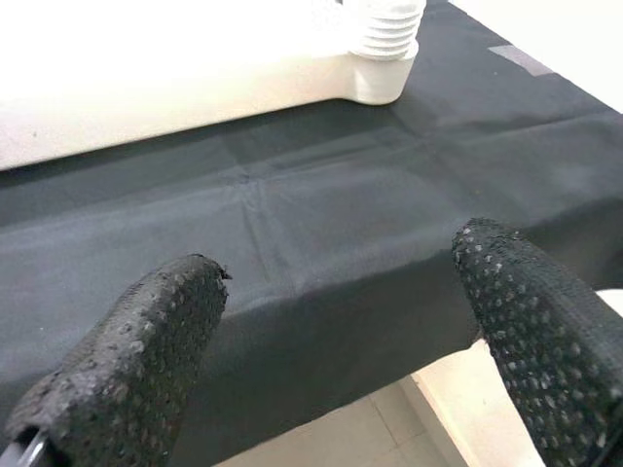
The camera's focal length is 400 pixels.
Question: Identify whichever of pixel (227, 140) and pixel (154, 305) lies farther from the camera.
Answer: pixel (227, 140)

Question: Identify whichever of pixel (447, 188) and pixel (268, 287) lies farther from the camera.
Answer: pixel (447, 188)

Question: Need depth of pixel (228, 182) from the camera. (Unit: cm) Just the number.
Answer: 24.0

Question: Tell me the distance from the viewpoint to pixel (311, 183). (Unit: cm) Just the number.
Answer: 24.6

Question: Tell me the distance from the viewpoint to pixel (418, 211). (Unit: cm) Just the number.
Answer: 23.9

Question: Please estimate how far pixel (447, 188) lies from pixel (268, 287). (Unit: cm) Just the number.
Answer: 13.7

